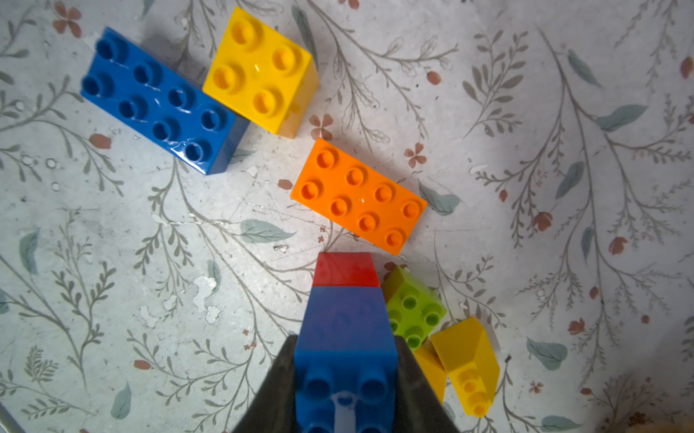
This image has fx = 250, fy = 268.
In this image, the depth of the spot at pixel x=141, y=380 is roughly 17 cm.
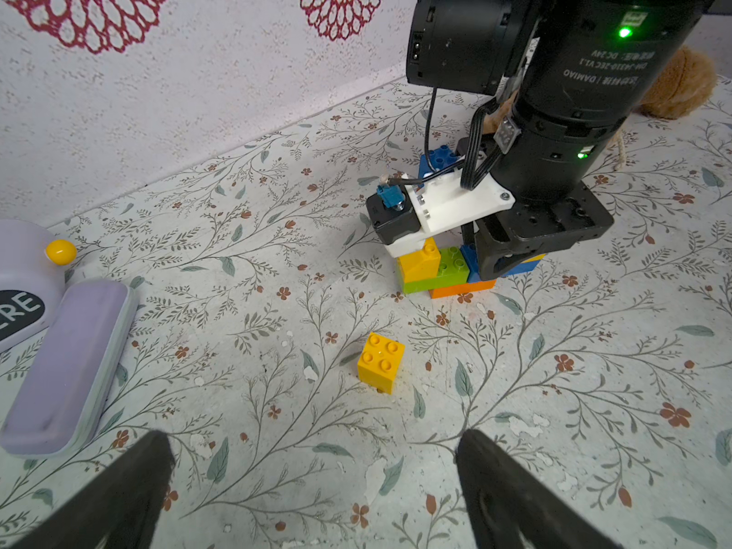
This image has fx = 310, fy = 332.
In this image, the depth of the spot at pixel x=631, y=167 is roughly 43 cm.
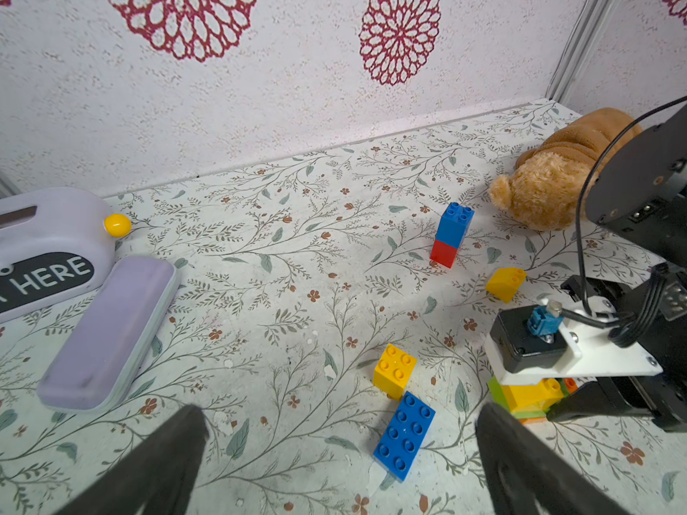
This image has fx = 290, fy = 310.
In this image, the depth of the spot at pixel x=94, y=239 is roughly 37 cm.
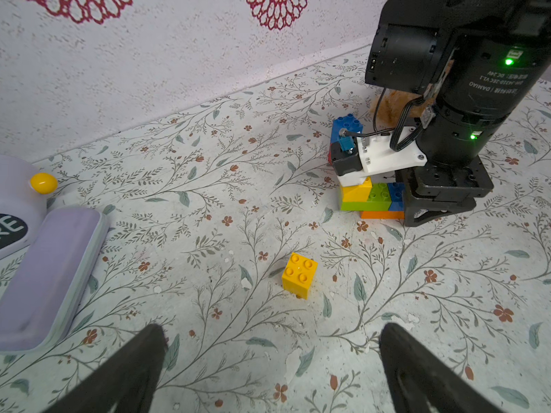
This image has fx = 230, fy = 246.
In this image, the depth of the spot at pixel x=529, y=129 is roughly 39 cm.
